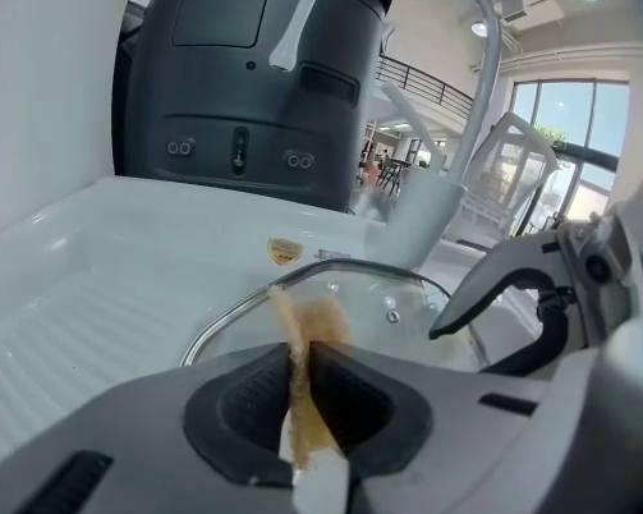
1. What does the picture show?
A gripper holds a thin tan piece of material over a clear, rimmed lid in a white sink, with a dark device behind it and a bright, large-windowed room beyond.
2. Which is at a greater distance from the camera, pixel (451, 194) or pixel (162, 96)?
pixel (162, 96)
3. I'm checking: the black appliance at (247, 72) further than 120 mm from the camera? Yes or no?
yes
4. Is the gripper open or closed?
The gripper is closed on what it's holding.
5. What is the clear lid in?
The clear lid is in the white sink.
6. Measure how much further back the lid at (399, 302) is relative to pixel (322, 412). (in millimeters) Just the number.
68
